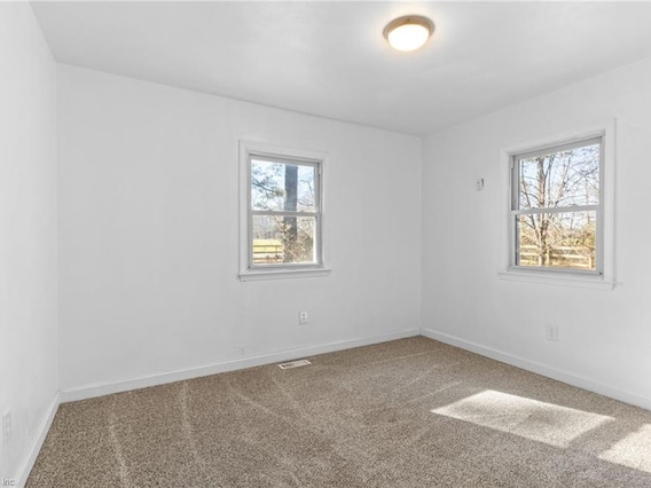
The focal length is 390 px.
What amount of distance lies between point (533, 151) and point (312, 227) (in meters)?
2.18

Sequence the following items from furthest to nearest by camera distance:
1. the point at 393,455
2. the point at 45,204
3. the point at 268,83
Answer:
the point at 268,83 → the point at 45,204 → the point at 393,455

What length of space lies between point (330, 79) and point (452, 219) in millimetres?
2021

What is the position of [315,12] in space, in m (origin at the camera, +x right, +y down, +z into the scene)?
(-0.05, -1.26, 2.12)

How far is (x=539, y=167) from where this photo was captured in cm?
342

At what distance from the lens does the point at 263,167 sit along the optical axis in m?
3.71

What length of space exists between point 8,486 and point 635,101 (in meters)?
4.17

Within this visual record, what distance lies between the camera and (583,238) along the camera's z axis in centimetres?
307

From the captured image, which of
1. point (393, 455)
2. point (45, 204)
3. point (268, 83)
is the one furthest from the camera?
point (268, 83)

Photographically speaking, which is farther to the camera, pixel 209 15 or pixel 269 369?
pixel 269 369

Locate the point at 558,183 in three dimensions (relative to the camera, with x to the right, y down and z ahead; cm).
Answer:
(200, -52, 326)

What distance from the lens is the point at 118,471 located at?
199 cm

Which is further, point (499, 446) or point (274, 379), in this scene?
point (274, 379)

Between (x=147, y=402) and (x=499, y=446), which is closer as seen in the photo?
(x=499, y=446)

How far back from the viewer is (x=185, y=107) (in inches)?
128

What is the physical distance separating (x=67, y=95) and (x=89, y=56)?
351 mm

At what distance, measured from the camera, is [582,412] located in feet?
8.25

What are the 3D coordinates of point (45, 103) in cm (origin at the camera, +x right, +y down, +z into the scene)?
(-174, -88, 251)

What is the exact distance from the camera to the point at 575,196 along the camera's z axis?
313 centimetres

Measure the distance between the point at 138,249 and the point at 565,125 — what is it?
11.6 ft

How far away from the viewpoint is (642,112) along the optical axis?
2.59 metres

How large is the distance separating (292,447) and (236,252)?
1.78 meters

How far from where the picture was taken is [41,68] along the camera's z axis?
2.42 metres
